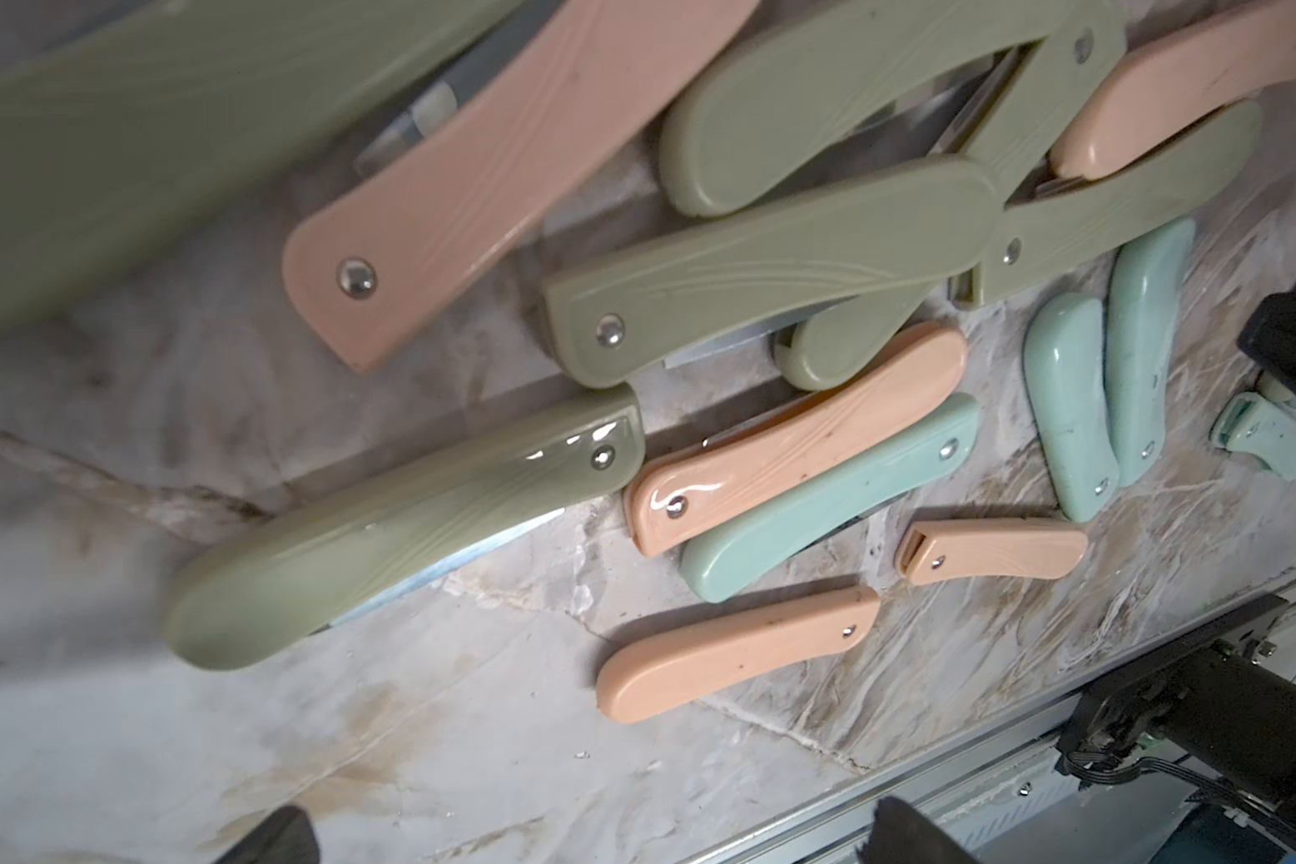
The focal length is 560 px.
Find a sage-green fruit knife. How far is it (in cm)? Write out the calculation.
Position in the image: (331, 560)
Edge pixels: (164, 636), (640, 421)
Size in pixels = √((640 - 164)² + (636 - 421)²) = 522 px
Actual size ≈ 9.6 cm
Distance = focal length × actual size / size in pixels = 560 × 9.6 / 522 = 10.3 cm
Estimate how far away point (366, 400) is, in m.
0.10
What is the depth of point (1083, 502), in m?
0.21
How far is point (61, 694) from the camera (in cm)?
10.6
